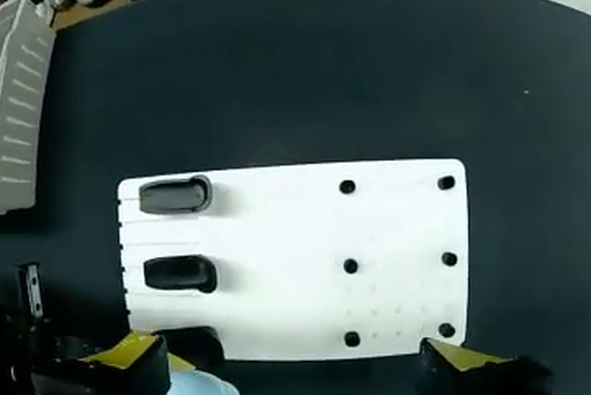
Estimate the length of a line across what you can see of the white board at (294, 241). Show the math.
Physical size ≈ 15.8 cm
Endpoints: (290, 165), (301, 359)
Size in pixels = √((301 − 290)² + (359 − 165)²) = 194 px
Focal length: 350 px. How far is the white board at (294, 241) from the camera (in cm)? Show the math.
Depth = focal length × physical size / size in pixels = 350 × 15.8 / 194 = 28.5 cm
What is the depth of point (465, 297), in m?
0.26
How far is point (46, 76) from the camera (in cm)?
30.3
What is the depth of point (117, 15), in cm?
29.3
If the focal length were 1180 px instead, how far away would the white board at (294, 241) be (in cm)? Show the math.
Depth = focal length × physical size / size in pixels = 1180 × 15.8 / 194 = 96.1 cm
